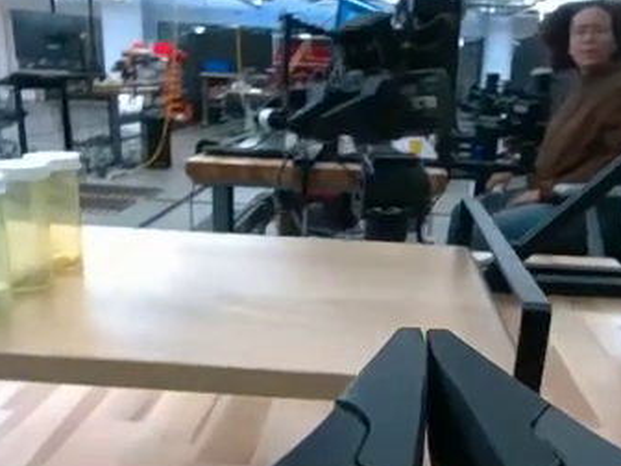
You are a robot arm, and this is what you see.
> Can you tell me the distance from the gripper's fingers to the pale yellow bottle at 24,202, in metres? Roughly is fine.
0.25 m.
